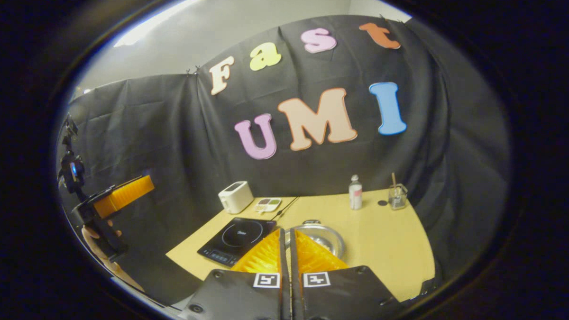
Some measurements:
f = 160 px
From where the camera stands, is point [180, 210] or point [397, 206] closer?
Point [397, 206].
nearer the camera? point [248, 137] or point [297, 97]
Point [297, 97].
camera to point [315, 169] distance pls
Approximately 87.7cm.
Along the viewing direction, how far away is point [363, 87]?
Approximately 62.3cm.
